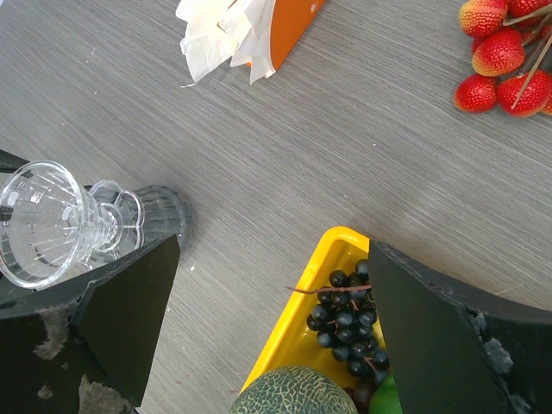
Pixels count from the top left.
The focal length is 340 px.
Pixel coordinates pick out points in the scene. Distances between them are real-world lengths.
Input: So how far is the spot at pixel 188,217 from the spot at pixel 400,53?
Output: 30.6 cm
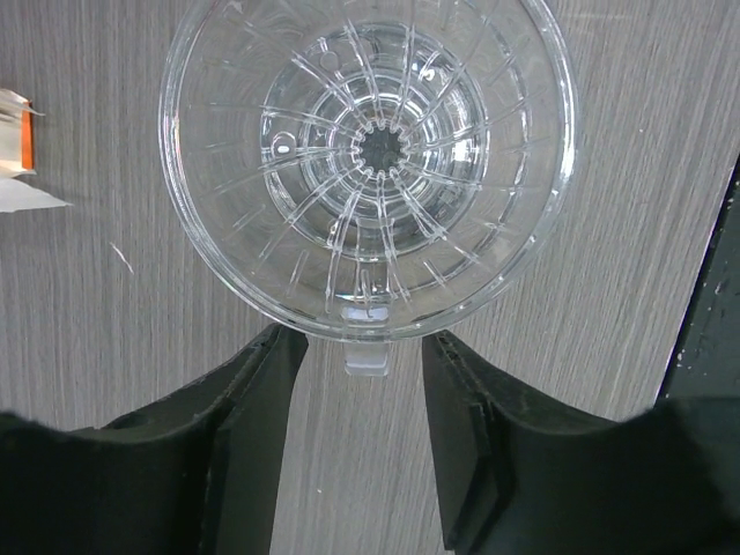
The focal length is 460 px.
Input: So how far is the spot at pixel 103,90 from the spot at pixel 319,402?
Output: 24.9 cm
